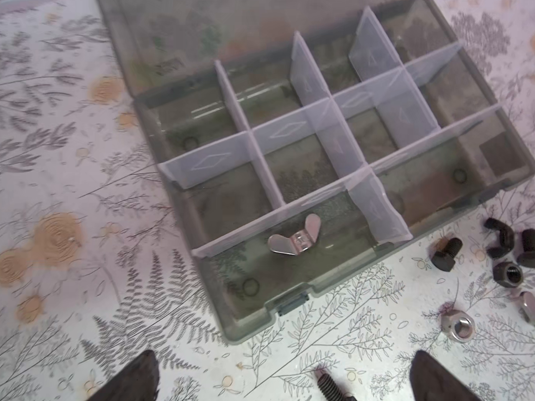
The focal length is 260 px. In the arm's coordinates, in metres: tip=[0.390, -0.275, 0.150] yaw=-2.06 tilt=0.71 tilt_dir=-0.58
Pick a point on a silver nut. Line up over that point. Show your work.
Silver nut: pixel (458, 324)
Spot straight below the gripper: (273, 327)
Error right in the image: about 0.174 m
Error up in the image: about -0.008 m
Image right, in the arm's axes = (cos(yaw), sin(yaw)) = (cos(-2.06), sin(-2.06)) = (-0.470, -0.883)
Image up, in the arm's axes = (-sin(yaw), cos(yaw)) = (0.883, -0.470)
Move = error right * image right + error up * image up = 0.174 * (-0.470, -0.883) + (-0.008) * (0.883, -0.470) = (-0.089, -0.150) m
Target = tip + move = (0.390, -0.275) + (-0.089, -0.150) = (0.301, -0.425) m
Length of the move = sqrt((-0.089)^2 + (-0.150)^2) = 0.174 m
Lined up to begin with (within 0.02 m)? 0.174 >= 0.02, so no
